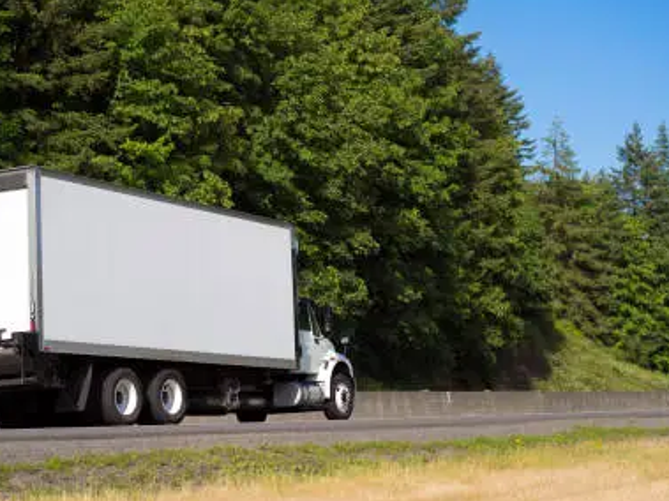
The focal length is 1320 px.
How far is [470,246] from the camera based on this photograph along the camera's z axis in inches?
2391

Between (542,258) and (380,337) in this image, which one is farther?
(542,258)

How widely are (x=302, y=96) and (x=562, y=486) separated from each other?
30.9m

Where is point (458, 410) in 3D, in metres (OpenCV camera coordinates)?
(3.78, 4.89, 40.31)

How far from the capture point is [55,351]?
20525mm

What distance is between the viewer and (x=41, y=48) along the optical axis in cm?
3795

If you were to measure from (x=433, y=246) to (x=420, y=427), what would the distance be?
27.4 metres

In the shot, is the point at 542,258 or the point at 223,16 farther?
the point at 542,258

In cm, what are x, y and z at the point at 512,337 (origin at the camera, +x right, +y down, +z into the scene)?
(854, 419, 6316)

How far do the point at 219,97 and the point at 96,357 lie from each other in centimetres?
2074

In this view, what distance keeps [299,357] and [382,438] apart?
22.9 ft

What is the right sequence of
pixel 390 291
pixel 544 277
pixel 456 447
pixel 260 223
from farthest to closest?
pixel 544 277 → pixel 390 291 → pixel 260 223 → pixel 456 447

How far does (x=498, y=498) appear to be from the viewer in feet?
41.3

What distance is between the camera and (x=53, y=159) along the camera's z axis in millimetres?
34206

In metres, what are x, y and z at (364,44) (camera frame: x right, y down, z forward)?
(1.17, -7.99, 51.39)

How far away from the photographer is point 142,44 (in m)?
37.0

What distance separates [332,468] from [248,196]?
25.9 m

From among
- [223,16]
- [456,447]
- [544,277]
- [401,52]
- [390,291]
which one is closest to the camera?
[456,447]

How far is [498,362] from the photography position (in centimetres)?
7282

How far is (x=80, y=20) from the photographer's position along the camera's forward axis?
38.5 m

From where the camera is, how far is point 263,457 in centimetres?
1646

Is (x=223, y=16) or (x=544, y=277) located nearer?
(x=223, y=16)

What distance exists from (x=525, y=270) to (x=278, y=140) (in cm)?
2453
